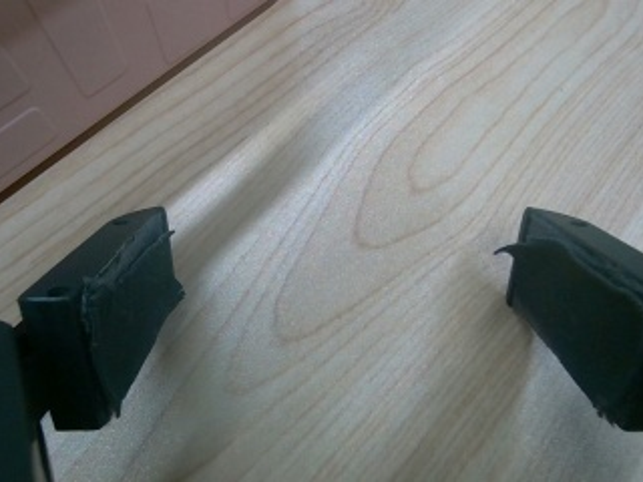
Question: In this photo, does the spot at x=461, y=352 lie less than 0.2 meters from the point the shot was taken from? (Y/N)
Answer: Y

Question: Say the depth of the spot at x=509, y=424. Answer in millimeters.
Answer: 92

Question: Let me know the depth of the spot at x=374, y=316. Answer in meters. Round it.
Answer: 0.10

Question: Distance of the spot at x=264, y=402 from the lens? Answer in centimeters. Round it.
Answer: 9

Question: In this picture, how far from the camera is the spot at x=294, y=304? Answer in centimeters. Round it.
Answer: 10

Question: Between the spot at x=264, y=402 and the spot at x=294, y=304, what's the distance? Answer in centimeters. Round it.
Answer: 2

